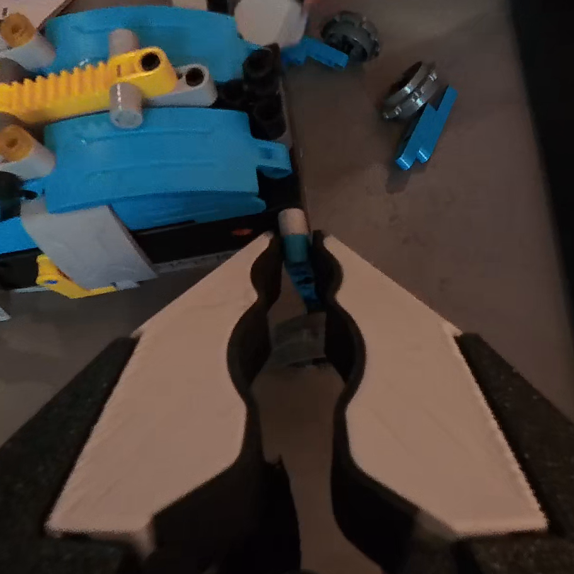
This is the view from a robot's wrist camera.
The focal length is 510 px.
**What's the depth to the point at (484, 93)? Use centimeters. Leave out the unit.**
32.4

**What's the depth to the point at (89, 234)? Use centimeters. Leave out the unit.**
13.3

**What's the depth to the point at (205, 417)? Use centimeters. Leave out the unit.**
7.9

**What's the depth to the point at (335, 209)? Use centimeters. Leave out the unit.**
25.4

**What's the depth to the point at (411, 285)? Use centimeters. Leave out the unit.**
23.2

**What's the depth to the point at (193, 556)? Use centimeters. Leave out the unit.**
7.0

